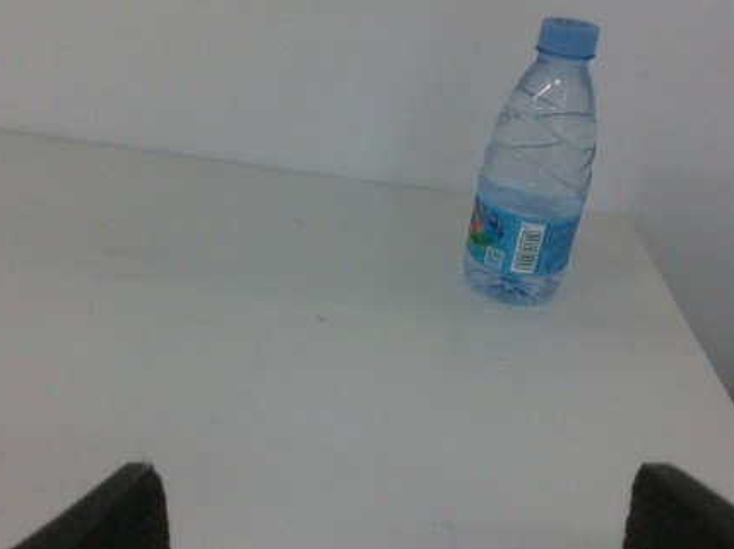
If the hand keeps moving straight where it points, how far until the fingertips are level with the bottle?
[A] 3.0 inches
[B] 6.4 inches
[C] 1.4 inches
[D] 13.6 inches
D
If the hand keeps moving straight where it points, how far until the fingertips are level with the blue cap?
[A] 25.0 inches
[B] 13.6 inches
B
For the blue cap, what's the left/right correction for the gripper?
[A] left 4.1 inches
[B] right 4.1 inches
B
is it lined up with the bottle within 2 inches or not
[A] No
[B] Yes
A
Would you say the end effector should go up or down, in its camera view, to point directly at the blue cap?
[A] up
[B] down
A
